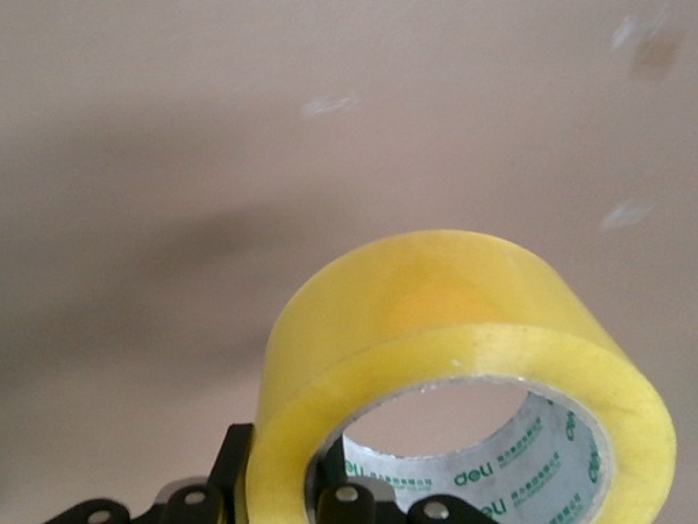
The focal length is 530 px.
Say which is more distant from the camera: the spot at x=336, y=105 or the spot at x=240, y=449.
spot at x=336, y=105
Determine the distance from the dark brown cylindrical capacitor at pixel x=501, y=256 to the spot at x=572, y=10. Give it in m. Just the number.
not visible
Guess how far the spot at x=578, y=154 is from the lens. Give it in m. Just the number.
0.375
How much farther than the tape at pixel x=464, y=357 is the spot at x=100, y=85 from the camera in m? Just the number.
0.163
